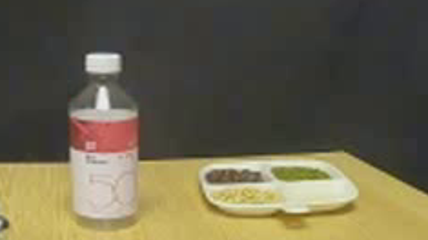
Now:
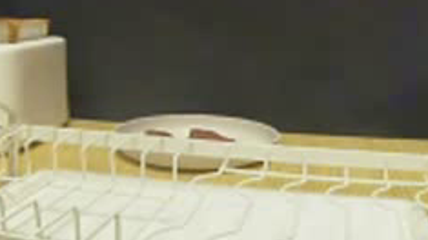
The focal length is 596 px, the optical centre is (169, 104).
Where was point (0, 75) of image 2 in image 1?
out of view
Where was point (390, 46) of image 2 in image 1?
[25, 58]
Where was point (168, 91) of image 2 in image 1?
out of view
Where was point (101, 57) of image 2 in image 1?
out of view
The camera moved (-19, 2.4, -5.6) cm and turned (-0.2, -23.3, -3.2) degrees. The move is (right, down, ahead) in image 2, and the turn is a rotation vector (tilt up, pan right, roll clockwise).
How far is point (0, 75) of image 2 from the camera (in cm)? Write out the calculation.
Same point in image 1: out of view, so can't triangulate
Estimated depth ≈ 67.7 cm
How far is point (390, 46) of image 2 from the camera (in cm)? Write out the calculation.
Same point in image 1: (25, 58)
Lens distortion: too large to triangulate
Estimated depth ≈ 82.6 cm
